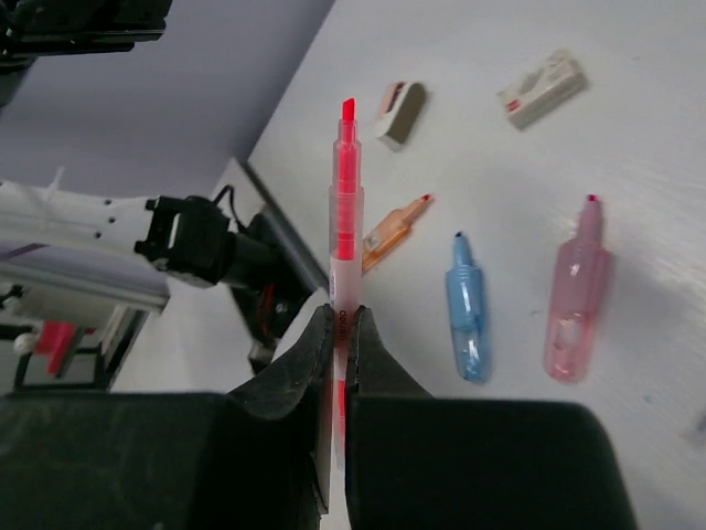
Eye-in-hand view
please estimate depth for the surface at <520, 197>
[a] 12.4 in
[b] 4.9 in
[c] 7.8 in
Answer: [a] 12.4 in
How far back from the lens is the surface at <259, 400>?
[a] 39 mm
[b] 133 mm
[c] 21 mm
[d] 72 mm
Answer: [d] 72 mm
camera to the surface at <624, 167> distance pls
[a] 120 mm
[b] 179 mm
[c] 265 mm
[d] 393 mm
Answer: [c] 265 mm
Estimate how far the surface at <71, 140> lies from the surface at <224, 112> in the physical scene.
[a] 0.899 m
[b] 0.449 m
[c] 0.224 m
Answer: [c] 0.224 m
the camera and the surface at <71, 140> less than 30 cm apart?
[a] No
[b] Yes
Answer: [a] No
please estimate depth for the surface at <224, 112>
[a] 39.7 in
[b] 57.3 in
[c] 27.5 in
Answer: [c] 27.5 in
